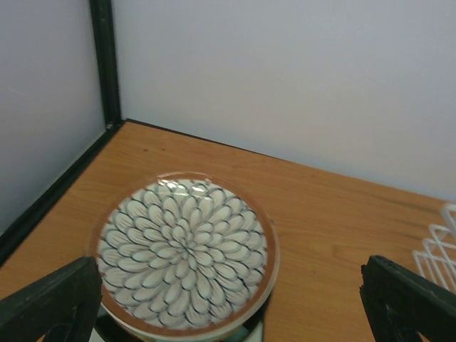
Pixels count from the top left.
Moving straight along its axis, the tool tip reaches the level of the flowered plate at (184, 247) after 18.8 centimeters.
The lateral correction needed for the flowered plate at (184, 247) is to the left.
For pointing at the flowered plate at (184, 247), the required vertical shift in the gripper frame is down.
